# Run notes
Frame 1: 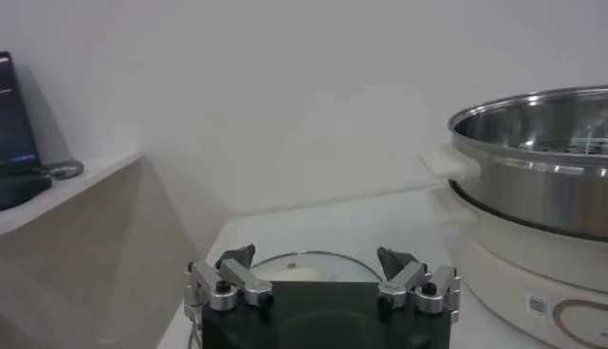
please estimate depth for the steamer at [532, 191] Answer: approximately 10.9 inches
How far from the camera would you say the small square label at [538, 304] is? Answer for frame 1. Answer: approximately 12.3 inches
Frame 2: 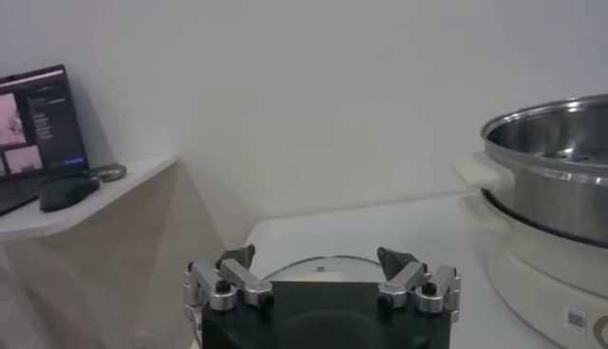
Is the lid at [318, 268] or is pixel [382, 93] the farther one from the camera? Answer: pixel [382, 93]
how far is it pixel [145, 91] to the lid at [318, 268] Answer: approximately 22.7 inches
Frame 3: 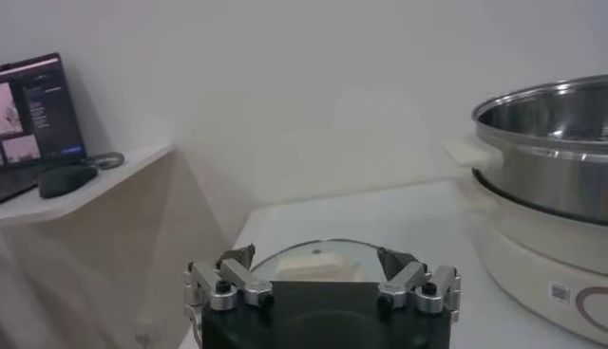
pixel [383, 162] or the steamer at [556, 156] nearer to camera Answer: the steamer at [556, 156]
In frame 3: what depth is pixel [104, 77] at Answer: approximately 29.6 inches
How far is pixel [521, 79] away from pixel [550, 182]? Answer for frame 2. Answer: approximately 17.6 inches
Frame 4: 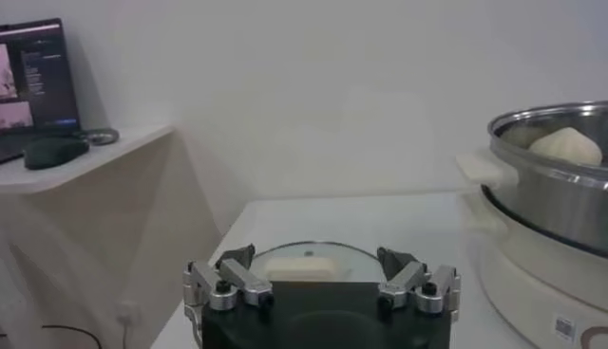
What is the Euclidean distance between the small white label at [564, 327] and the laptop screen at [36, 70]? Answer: approximately 41.7 inches
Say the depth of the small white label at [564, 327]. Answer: approximately 11.6 inches
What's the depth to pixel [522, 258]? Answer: approximately 12.8 inches
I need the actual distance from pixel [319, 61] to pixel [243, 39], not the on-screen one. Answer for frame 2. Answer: approximately 6.7 inches
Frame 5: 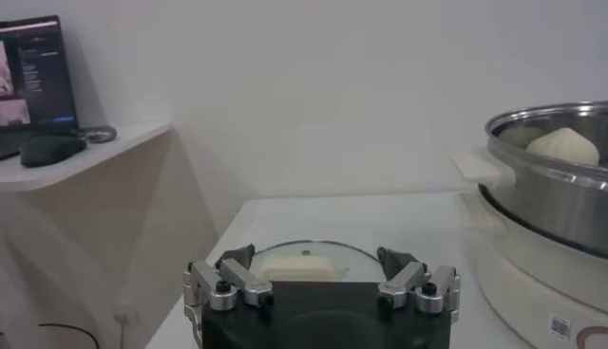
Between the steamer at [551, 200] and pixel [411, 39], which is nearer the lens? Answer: the steamer at [551, 200]
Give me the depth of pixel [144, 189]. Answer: approximately 33.2 inches
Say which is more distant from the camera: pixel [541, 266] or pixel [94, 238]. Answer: pixel [94, 238]
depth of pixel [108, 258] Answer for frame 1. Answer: approximately 33.7 inches
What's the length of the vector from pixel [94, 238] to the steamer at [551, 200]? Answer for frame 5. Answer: approximately 43.3 inches
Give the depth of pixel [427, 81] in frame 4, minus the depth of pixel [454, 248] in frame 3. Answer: 5.1 inches
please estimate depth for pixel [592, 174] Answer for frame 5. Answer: approximately 9.4 inches
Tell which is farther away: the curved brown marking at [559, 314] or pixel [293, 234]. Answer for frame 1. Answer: pixel [293, 234]
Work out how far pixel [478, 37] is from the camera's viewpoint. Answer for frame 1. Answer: approximately 24.3 inches
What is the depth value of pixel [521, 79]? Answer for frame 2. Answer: approximately 24.4 inches
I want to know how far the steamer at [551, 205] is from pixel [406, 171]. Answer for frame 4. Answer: approximately 16.9 inches
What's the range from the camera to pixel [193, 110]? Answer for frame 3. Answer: approximately 29.5 inches
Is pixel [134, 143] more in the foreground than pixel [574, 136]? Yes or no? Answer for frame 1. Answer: no
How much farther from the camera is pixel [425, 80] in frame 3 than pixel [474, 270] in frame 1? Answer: 10.4 inches
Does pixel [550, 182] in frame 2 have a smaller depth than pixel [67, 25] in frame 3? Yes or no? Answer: yes
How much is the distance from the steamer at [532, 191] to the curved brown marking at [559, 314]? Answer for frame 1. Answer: approximately 5.1 inches
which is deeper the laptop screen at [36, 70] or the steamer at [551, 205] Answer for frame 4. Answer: the laptop screen
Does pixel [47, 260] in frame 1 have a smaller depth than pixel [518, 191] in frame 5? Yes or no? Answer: no
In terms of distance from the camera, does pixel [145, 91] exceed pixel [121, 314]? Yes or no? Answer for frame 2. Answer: no
